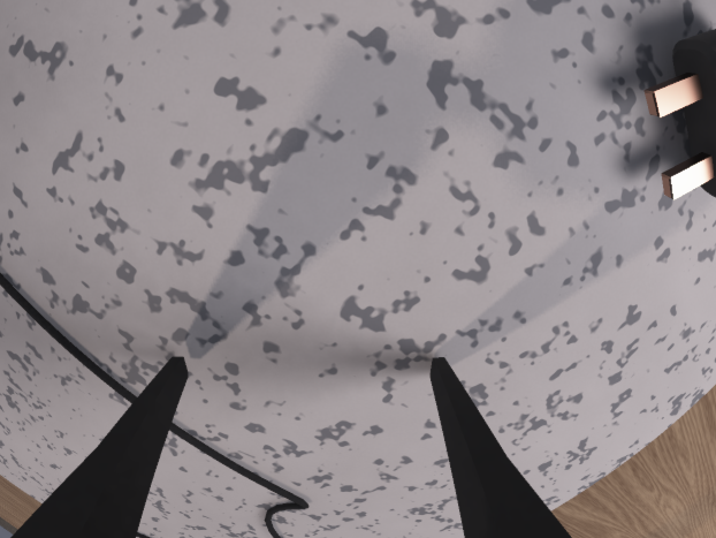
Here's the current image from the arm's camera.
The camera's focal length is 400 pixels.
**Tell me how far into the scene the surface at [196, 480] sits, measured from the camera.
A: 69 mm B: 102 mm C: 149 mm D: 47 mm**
C

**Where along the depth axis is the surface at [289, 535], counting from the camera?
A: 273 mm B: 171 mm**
B

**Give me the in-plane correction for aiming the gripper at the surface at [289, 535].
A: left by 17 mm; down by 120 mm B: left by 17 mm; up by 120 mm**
A

